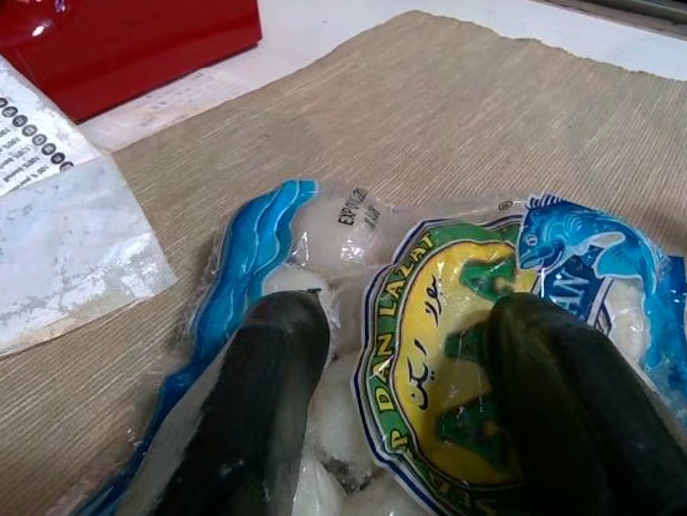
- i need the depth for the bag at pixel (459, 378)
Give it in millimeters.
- Roughly 93 mm.
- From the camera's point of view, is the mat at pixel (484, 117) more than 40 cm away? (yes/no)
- No.
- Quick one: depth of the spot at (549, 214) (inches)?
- Roughly 4.8 in.
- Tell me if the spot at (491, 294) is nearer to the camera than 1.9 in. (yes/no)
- No.
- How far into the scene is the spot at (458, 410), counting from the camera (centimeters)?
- Roughly 8.9 cm.
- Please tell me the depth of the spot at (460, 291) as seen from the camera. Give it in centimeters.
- Roughly 10.6 cm.
